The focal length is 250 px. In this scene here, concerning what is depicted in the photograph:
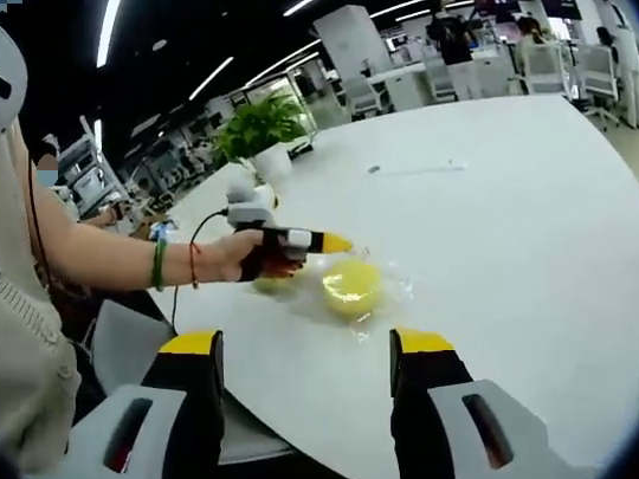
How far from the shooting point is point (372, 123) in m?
1.049

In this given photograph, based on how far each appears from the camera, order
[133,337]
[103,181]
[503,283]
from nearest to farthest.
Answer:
[503,283], [133,337], [103,181]

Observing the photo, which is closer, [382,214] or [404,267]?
[404,267]

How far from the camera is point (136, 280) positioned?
0.893 feet

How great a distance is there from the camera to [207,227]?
88.2 centimetres

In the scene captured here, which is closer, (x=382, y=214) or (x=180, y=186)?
(x=382, y=214)

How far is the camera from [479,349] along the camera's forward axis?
0.207 m

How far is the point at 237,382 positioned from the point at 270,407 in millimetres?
74

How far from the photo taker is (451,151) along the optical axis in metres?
0.541

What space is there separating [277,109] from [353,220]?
577 mm

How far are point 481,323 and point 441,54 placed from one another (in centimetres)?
291.8

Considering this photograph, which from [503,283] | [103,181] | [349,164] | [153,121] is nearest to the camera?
[503,283]

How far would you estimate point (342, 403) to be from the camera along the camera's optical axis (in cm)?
23.2

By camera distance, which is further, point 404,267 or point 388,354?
point 404,267

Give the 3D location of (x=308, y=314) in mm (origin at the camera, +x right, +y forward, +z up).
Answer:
(-16, 363, -112)

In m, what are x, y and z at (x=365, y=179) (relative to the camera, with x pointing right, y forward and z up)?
(0.119, 0.628, 0.155)

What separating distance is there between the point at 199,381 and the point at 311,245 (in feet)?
0.937

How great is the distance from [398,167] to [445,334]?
46.7cm

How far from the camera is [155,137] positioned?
171.79 inches

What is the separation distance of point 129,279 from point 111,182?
226.4 centimetres

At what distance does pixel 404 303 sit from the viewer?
305 mm

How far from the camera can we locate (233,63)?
4.284 meters

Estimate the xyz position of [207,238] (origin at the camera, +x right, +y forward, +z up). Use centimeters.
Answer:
(-38.4, 80.2, 0.0)
